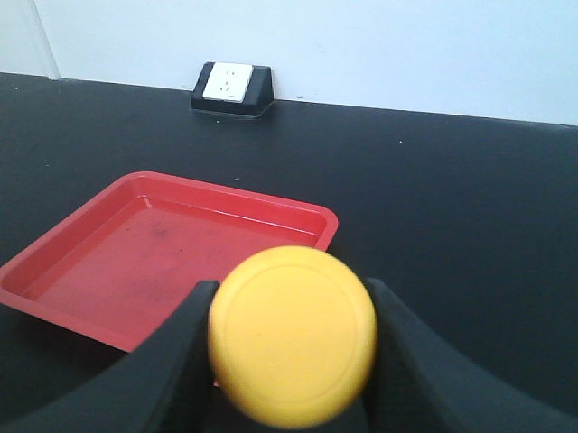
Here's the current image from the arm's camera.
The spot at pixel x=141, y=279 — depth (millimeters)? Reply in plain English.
Close to 518 millimetres.

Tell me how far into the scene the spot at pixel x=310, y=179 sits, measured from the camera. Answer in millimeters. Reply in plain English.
I'd say 677 millimetres.

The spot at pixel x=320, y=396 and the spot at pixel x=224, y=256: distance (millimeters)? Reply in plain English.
483 millimetres

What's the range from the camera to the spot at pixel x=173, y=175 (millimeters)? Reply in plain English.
Roughly 712 millimetres.

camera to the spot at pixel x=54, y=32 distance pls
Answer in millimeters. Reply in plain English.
1043 millimetres.

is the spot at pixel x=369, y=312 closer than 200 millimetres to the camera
Yes

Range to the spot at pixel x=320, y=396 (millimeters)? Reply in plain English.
Maybe 68 millimetres.

